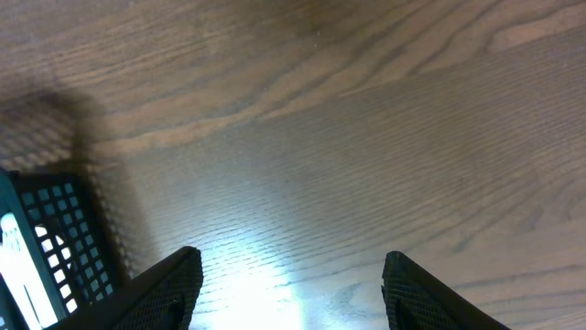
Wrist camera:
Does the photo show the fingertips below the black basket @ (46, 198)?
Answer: Yes
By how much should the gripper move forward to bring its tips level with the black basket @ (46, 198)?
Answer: 4.8 inches
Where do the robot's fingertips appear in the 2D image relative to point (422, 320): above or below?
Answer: Above
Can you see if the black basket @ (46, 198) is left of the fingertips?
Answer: Yes
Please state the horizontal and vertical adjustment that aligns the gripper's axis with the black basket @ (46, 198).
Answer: 7.4 inches to the left / 1.9 inches down
